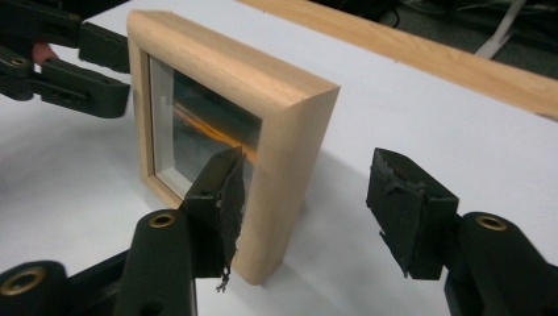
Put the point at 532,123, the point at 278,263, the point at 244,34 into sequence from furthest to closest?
1. the point at 244,34
2. the point at 532,123
3. the point at 278,263

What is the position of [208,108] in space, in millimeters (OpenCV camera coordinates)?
(-36, -25, 146)

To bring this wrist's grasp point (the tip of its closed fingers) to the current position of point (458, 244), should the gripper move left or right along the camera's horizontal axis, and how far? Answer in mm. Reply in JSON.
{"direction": "right", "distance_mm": 31}

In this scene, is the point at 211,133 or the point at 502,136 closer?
the point at 211,133

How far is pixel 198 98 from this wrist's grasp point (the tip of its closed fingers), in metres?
0.07

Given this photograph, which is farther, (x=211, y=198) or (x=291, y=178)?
(x=291, y=178)

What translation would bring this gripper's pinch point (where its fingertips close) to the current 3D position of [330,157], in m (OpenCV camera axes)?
(0.034, -0.007, 0.124)

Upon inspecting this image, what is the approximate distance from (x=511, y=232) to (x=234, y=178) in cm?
6.9

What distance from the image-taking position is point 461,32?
146.0 centimetres

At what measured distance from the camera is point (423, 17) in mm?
1566

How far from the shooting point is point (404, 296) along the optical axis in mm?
169

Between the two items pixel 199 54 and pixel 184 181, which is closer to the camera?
pixel 199 54

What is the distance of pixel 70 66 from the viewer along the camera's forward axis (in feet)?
0.49

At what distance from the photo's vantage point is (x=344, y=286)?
174 mm

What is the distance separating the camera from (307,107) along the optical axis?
91 millimetres

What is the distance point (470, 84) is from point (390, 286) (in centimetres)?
25.4

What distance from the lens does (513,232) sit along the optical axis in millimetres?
63

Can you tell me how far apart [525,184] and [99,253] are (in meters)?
0.31

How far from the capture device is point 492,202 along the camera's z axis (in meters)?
0.20

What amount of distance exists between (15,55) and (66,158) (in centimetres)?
13.6

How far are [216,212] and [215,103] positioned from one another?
79mm

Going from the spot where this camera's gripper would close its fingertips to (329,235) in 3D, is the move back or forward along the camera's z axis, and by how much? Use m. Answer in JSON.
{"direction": "forward", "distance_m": 0.082}

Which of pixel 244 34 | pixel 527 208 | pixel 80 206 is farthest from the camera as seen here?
pixel 244 34

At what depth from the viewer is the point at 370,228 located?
0.20 meters

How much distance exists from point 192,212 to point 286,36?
1.091ft

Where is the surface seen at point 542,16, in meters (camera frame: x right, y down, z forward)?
(1.398, -0.747, 1.511)

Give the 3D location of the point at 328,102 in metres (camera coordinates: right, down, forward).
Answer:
(0.017, -0.019, 0.100)
